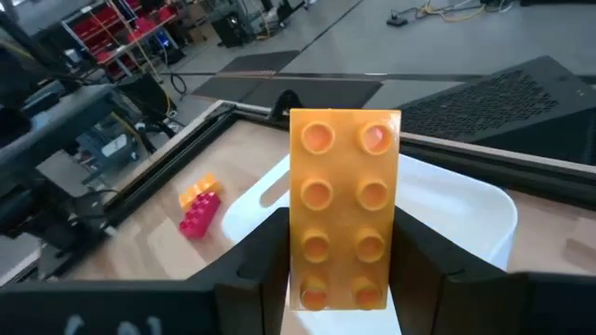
Q1. Depth estimate for the orange block, please.
A1. 8.9 cm.

Q2. For pointing straight at the orange block, is the needed shift up or down in the camera frame?
A2. Go up.

Q3. How far do I shift left or right to line up with the orange block?
A3. Estimate: 0.2 cm to the right.

